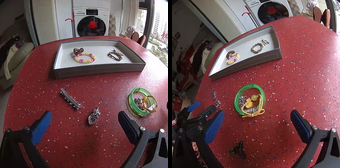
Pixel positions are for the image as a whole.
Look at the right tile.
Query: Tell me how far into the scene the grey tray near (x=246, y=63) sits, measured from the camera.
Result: Approx. 22.5cm
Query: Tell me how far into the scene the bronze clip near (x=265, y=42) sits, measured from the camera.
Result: Approx. 27.6cm
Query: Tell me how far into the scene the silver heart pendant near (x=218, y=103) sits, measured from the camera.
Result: Approx. 22.4cm
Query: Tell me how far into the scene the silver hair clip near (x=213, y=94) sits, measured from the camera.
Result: Approx. 26.1cm
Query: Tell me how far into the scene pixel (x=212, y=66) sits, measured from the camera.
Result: Approx. 44.5cm
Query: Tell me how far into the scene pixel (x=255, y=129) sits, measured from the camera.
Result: Approx. 13.9cm
